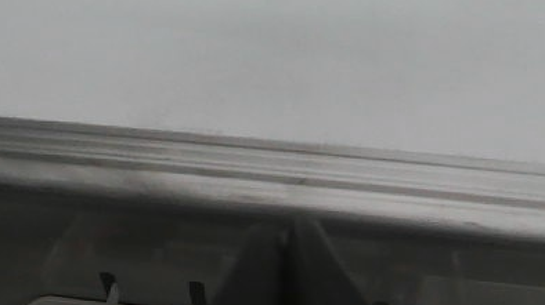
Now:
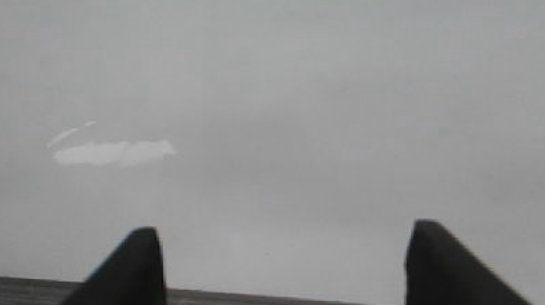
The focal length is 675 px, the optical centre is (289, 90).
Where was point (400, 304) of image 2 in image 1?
[134, 122]
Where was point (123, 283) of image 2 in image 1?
on the gripper
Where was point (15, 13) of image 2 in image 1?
out of view
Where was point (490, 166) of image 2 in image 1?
out of view
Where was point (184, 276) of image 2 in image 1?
out of view
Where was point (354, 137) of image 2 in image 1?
out of view
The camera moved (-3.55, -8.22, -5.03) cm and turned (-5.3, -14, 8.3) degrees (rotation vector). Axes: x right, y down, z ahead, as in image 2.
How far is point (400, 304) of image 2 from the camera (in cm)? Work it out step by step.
Same point in image 1: (134, 122)
Lens distortion: small
Corrected for the turn = (134, 122) rotated by (5.3, 14, -8.3) degrees = (303, 69)
Shift in y = 69 - 304 = -235 px
Pixels from centre = 69 - 90 = -21 px
Depth = (focal length * move down - pixels from centre * move ahead) / shift = (675 * (-8.22) - (-21) * (-5.03)) / (-235) = (-5548.5 - 105.63) / (-235) = -5654.13 / (-235) = 24.1 cm
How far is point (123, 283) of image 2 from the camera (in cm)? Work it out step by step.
Same point in image 1: it moves with the camera, so can't triangulate
Depth by eye ≈ 9.1 cm
